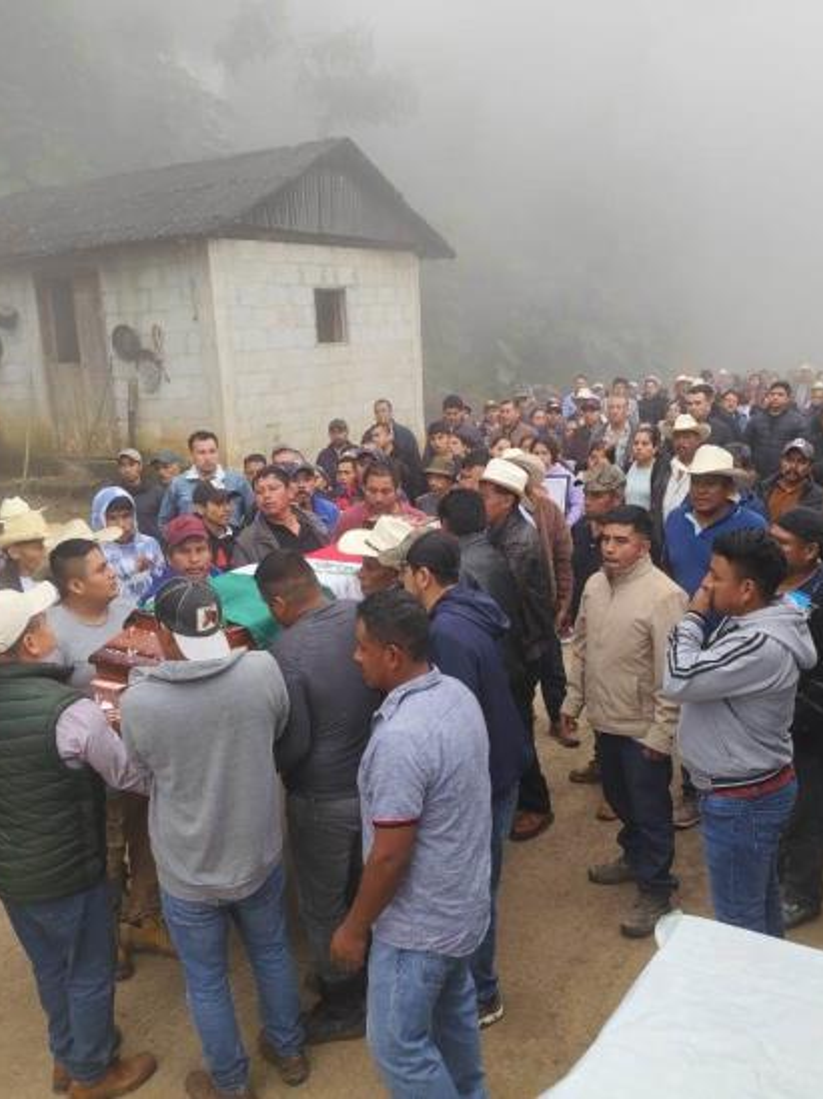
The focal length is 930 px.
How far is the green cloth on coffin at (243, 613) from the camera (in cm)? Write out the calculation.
Edge pixels: (227, 571), (262, 647)
Physical span ≈ 35.9 cm
Apparent span = sqrt((262 - 227)^2 + (647 - 571)^2) = 84 px
Distance from the camera = focal length * physical span / apparent span = 930 * 35.9 / 84 = 397.5 cm
